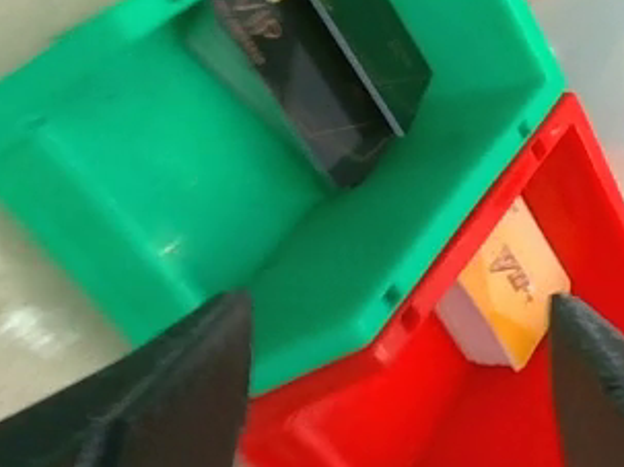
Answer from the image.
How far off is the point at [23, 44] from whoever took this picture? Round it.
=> Roughly 0.27 meters.
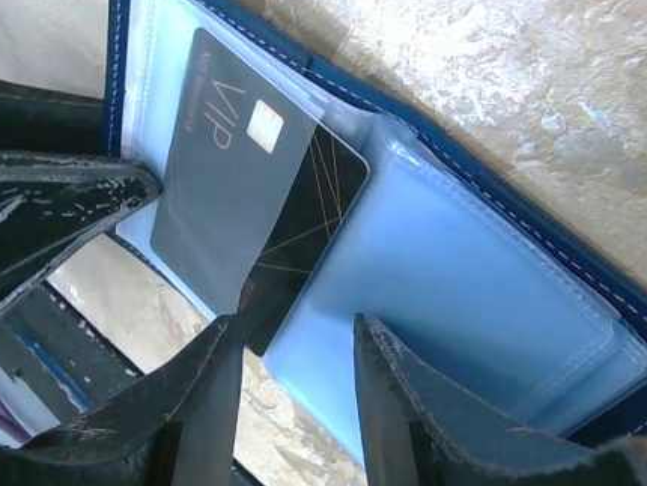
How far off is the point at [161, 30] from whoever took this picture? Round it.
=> Roughly 0.14 meters.
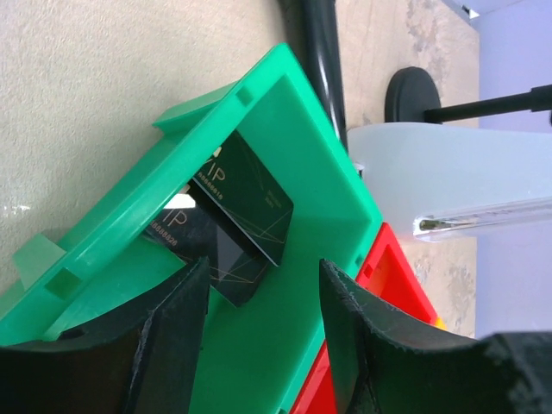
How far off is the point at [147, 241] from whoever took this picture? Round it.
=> Roughly 0.18 meters.
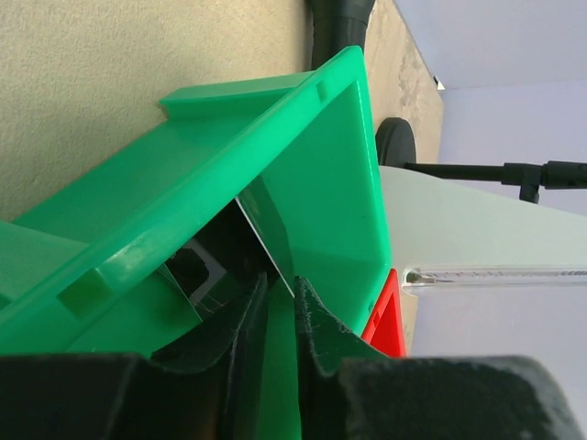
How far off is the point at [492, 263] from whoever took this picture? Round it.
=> Roughly 0.24 meters.
